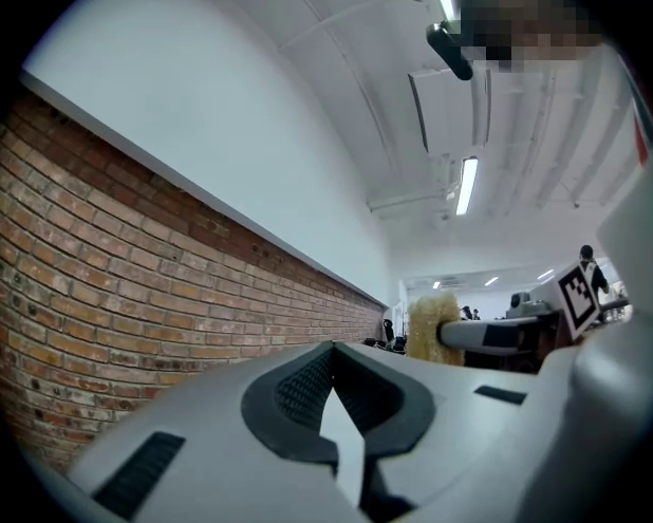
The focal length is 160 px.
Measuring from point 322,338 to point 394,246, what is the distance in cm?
316.0

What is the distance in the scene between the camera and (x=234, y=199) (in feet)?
1.937

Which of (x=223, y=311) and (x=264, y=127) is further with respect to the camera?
(x=264, y=127)

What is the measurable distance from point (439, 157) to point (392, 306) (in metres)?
2.983

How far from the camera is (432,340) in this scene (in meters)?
0.126

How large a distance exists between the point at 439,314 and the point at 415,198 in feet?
8.444

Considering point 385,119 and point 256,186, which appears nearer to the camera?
point 256,186

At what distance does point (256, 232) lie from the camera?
30.46 inches

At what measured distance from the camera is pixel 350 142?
1.843 m

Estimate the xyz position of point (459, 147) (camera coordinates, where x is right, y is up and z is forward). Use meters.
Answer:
(1.463, 1.279, 1.239)

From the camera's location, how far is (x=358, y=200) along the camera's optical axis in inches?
80.77

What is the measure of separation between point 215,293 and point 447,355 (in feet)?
2.577

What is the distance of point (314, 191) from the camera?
1.132 meters

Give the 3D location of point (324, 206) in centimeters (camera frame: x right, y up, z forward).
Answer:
(-1.4, 44.2, 124.5)

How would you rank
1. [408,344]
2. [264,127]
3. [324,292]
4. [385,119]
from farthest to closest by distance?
[385,119] > [324,292] > [264,127] > [408,344]

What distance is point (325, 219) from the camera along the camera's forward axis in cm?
124.3

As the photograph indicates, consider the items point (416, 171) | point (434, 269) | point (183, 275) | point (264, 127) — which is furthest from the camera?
point (434, 269)

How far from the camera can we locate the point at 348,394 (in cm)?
8.4

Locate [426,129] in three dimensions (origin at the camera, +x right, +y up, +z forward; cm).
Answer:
(101.0, 135.7, 119.5)

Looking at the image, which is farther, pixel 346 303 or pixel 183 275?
pixel 346 303

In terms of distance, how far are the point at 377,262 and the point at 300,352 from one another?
2.671 meters

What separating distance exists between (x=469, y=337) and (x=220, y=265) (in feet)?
2.690

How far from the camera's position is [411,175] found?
2.316 metres
